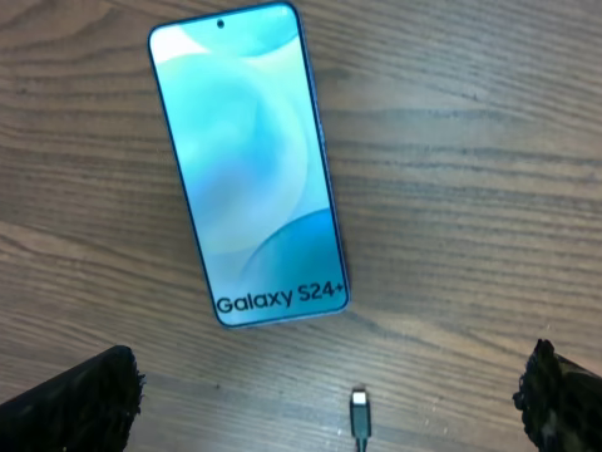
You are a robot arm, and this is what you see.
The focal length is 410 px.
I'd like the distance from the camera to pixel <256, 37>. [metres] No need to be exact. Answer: ~0.19 metres
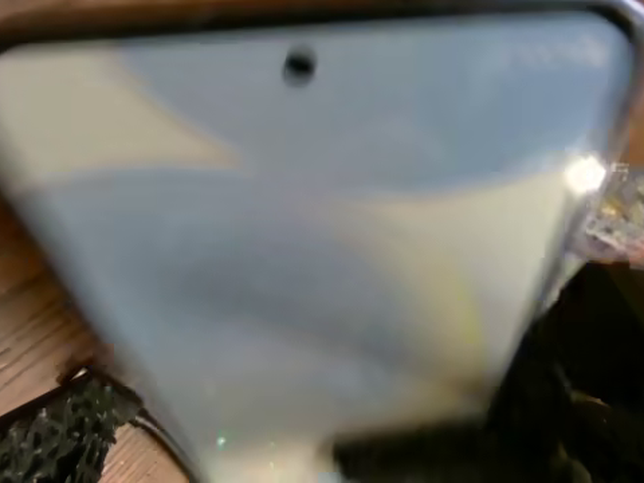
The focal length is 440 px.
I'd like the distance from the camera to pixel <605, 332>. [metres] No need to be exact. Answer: ~0.12 metres
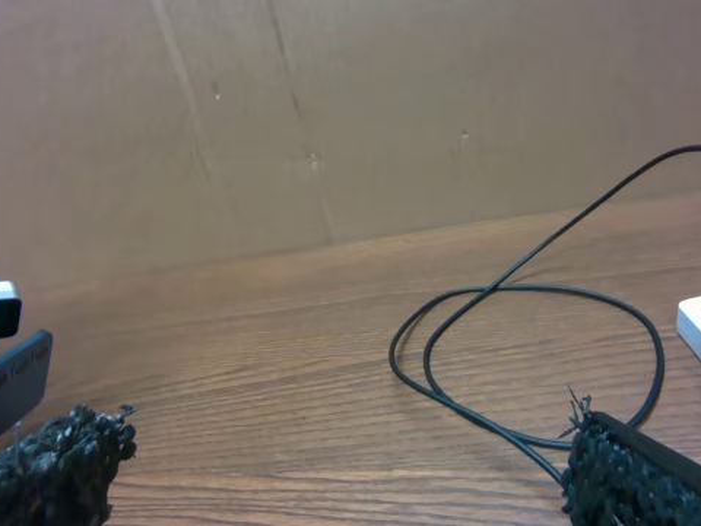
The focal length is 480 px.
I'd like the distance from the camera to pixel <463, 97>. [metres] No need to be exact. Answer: ~0.54 metres
